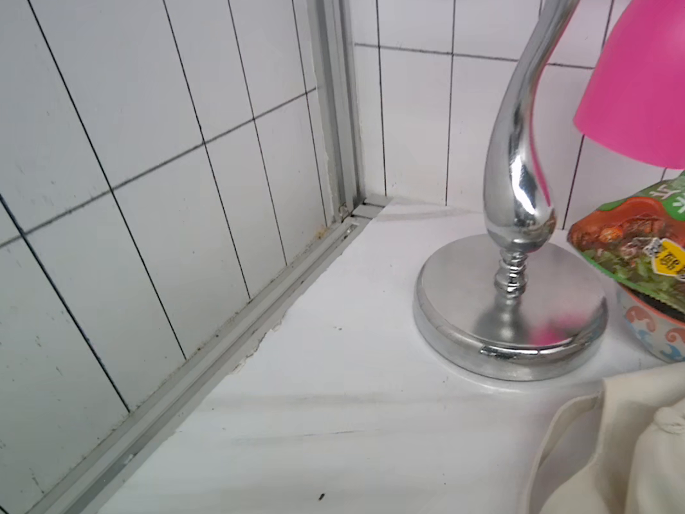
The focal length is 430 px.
> What depth does the camera see the spot at x=658, y=498 at?
13.4 cm
> What depth does the camera see the small patterned bowl @ x=664, y=339 at?
22.6 cm
> What depth does the camera see the spot at x=295, y=275 at?
42.3 cm
> What depth does the camera see the spot at x=522, y=285 at?
29.6 cm
